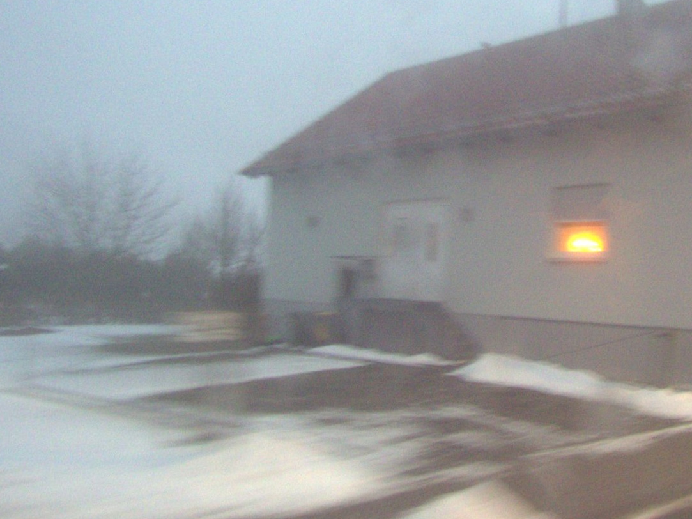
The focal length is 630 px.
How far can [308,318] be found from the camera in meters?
16.0

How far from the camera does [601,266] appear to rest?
11.3 metres

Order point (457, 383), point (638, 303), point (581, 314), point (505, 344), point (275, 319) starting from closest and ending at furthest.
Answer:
1. point (457, 383)
2. point (638, 303)
3. point (581, 314)
4. point (505, 344)
5. point (275, 319)

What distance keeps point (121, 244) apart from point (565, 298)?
71.2 ft

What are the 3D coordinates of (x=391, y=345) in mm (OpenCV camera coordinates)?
(1092, 1984, 15033)

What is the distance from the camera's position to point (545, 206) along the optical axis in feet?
40.1

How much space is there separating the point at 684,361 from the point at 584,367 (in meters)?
1.85

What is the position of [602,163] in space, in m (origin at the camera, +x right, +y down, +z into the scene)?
(4.78, -1.72, 11.44)

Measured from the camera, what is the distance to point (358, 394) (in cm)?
881

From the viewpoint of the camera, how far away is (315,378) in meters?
10.1

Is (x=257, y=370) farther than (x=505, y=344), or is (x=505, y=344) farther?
(x=505, y=344)

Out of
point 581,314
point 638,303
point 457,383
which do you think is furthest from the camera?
point 581,314

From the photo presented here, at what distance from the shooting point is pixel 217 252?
33.2 m

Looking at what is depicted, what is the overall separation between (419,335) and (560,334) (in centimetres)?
352

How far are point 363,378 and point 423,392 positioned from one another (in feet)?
5.12

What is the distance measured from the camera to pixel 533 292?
1227 cm

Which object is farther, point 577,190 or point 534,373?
point 577,190

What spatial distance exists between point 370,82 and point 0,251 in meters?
36.1

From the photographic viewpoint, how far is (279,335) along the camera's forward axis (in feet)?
60.0

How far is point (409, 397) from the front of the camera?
8475 millimetres

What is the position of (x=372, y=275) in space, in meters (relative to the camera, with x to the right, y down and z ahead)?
(0.66, 0.38, 15.47)

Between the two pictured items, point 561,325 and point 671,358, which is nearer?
point 671,358

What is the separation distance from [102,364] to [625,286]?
8631 millimetres
